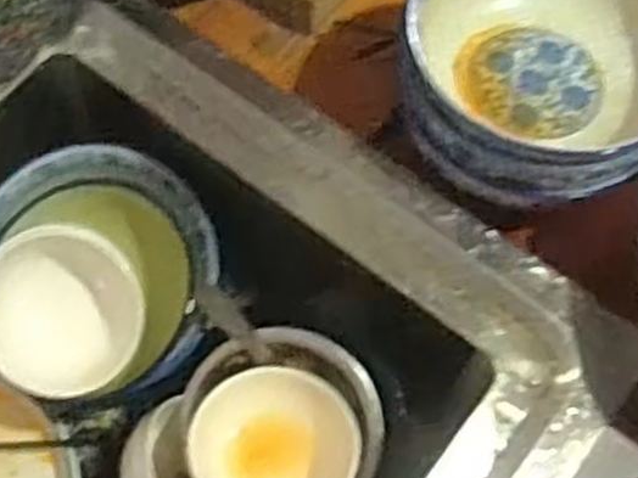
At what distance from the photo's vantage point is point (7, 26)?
699mm

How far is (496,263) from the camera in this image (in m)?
0.673

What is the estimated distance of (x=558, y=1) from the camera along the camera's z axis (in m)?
0.719

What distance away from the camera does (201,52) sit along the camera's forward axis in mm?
724

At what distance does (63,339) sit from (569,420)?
13.66 inches

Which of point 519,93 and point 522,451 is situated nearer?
point 522,451

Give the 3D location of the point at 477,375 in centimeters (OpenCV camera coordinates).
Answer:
(10.4, 9.0, 66.2)

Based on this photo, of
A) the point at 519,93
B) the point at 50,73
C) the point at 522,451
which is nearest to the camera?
the point at 522,451

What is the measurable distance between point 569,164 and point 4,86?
40.4 cm

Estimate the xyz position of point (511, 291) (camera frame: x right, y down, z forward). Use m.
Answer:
(0.127, 0.035, 0.669)

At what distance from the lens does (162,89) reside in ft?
2.342

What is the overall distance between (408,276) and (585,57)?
20.7 cm

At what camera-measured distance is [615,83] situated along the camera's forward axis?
2.326 ft

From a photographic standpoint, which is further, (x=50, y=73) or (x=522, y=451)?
(x=50, y=73)

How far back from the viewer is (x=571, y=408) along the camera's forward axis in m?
0.637

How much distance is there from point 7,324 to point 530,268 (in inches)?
14.37

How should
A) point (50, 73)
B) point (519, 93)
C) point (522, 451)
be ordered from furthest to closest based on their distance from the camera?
point (50, 73) > point (519, 93) > point (522, 451)

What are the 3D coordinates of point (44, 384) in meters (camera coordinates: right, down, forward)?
(-0.197, 0.105, 0.680)

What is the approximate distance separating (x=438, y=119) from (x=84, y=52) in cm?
27.7

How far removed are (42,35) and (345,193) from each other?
26.1 cm

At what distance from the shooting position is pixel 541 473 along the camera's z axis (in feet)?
2.051

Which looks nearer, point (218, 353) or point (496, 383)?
point (496, 383)

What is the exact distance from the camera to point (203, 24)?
764 mm
